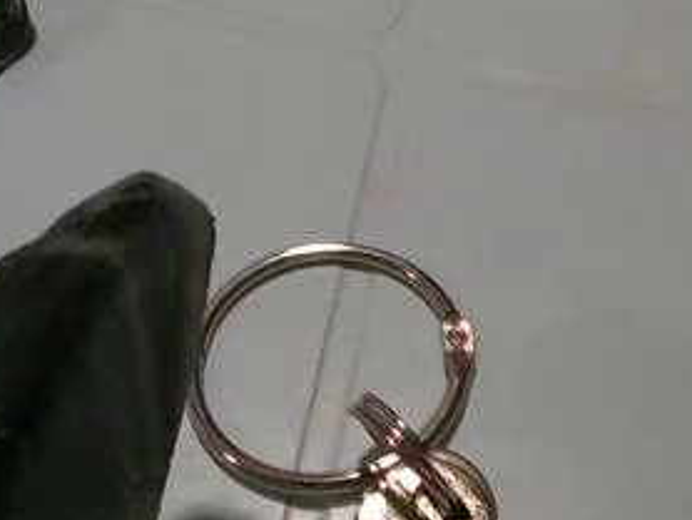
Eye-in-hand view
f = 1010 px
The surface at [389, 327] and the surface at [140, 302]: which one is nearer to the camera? The surface at [140, 302].
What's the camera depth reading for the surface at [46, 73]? 7.6 inches.
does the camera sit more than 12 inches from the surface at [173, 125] No.
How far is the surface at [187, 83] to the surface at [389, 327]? 2.6 inches.
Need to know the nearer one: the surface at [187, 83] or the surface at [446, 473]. The surface at [446, 473].
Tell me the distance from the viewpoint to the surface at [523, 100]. 7.4 inches.
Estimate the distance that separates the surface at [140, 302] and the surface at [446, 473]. 2.7 inches.
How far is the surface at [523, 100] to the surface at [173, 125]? 2.5 inches.
